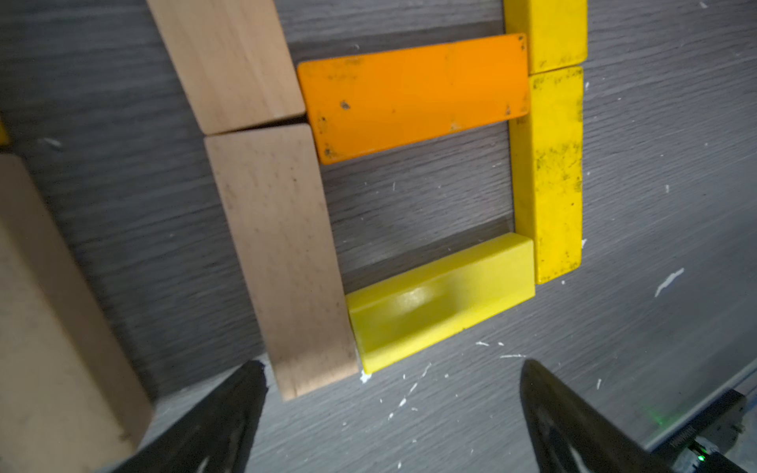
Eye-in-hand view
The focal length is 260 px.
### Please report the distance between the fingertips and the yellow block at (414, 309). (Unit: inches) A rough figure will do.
1

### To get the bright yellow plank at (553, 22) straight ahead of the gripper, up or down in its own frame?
up

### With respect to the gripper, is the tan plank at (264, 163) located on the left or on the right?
left

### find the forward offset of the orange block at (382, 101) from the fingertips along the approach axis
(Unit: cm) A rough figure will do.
3

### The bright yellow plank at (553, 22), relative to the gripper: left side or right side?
right

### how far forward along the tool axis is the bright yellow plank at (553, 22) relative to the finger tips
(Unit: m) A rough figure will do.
0.06

